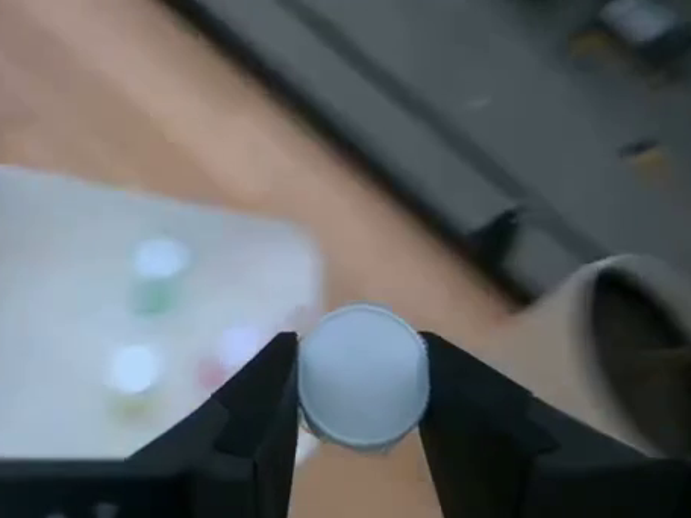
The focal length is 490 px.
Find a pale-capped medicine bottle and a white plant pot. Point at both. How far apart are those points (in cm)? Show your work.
Pale-capped medicine bottle: pixel (359, 374), depth: about 9.1 cm
White plant pot: pixel (655, 353), depth: about 30.5 cm
Gap across the image: about 20.7 cm
Depth gap = 30.5 - 9.1 = 21.4 cm
Straight-line distance = sqrt(gap across the image^2 + depth gap^2) = sqrt(20.7^2 + 21.4^2) = 29.8 cm
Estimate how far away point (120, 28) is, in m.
0.42
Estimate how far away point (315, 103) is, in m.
0.46
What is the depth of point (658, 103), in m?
2.23
